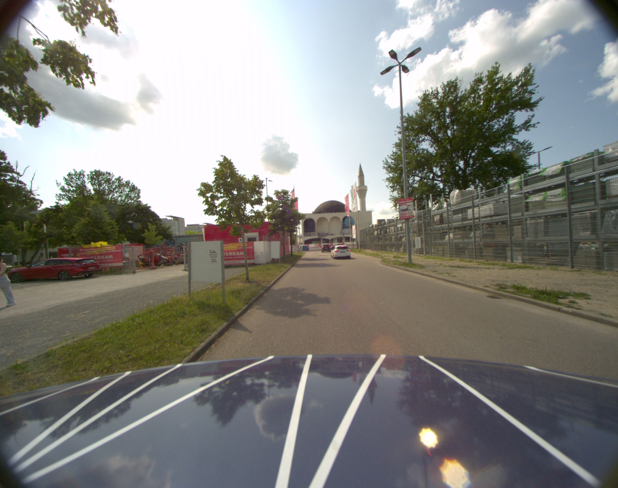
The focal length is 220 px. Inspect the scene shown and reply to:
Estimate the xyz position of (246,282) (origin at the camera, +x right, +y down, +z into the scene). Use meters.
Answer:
(-2.56, 1.44, 8.72)

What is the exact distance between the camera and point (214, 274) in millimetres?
5111

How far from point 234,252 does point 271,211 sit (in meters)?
4.89

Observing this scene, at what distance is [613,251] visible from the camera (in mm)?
8451

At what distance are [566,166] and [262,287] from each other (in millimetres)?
13472

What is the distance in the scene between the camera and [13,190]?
3420 centimetres

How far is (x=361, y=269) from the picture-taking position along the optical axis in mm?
13557

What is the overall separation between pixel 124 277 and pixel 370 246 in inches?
1311

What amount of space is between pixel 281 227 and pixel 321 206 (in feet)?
194

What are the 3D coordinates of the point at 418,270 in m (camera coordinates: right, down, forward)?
(5.78, 1.27, 11.64)

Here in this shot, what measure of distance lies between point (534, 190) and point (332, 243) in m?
54.9

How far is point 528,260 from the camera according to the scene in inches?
415

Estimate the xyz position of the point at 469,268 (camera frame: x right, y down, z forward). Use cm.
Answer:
(822, 113, 1122)

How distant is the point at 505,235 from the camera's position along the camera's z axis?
1186 cm

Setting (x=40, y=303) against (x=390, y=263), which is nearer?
(x=40, y=303)

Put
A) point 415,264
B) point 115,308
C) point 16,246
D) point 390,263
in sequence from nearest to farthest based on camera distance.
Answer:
1. point 115,308
2. point 415,264
3. point 390,263
4. point 16,246

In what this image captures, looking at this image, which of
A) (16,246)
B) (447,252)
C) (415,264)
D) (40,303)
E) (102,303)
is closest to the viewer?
(102,303)

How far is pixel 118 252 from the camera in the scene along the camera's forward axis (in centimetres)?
1725

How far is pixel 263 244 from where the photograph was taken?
56.0ft

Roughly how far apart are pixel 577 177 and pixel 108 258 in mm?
28060

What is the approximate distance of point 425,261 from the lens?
15.3 metres

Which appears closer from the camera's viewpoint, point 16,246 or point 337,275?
point 337,275

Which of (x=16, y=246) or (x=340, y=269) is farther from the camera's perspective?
(x=16, y=246)
